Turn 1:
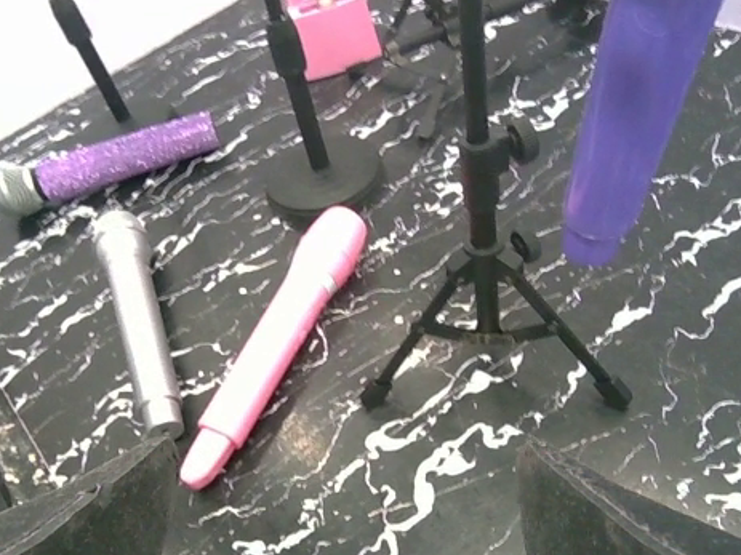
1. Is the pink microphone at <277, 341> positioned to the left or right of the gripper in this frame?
Left
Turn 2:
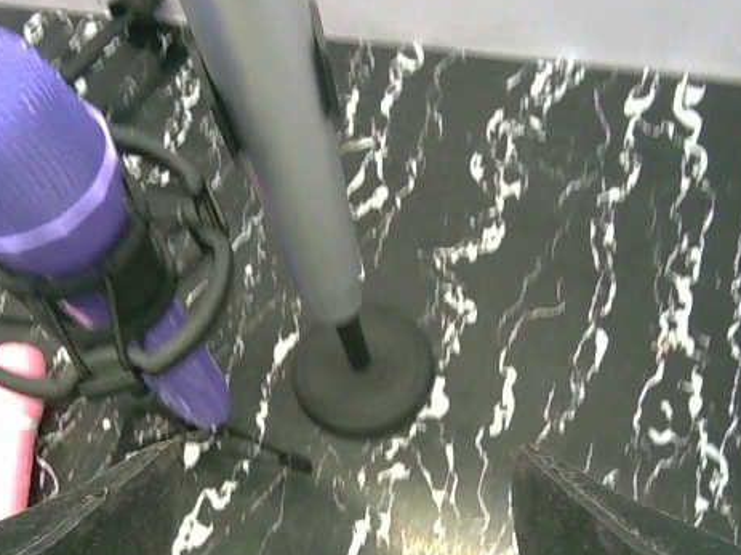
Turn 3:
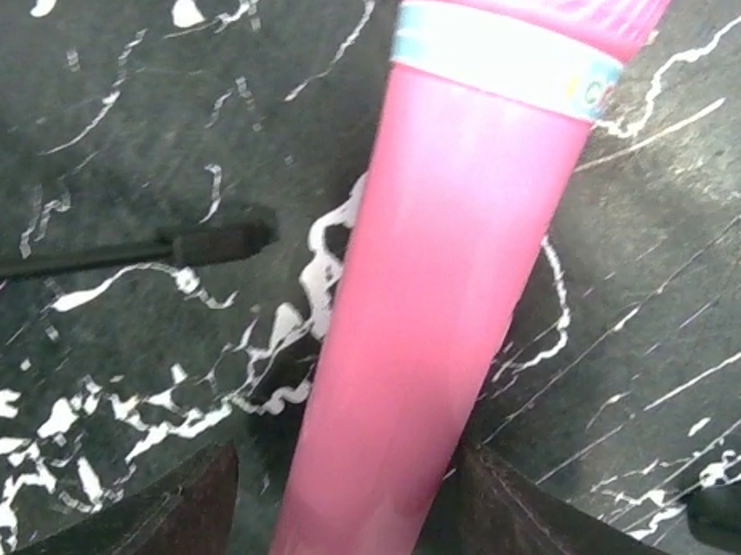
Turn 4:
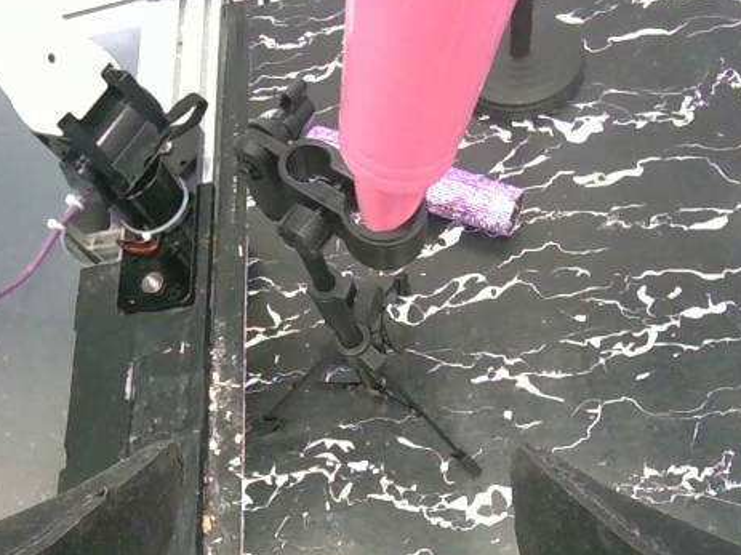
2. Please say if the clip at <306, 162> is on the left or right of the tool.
Left
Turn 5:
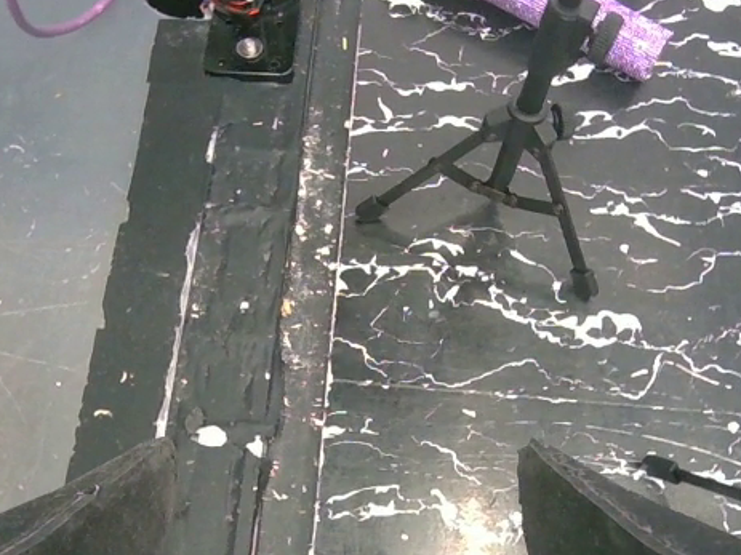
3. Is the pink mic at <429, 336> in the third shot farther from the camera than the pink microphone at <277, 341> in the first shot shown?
No
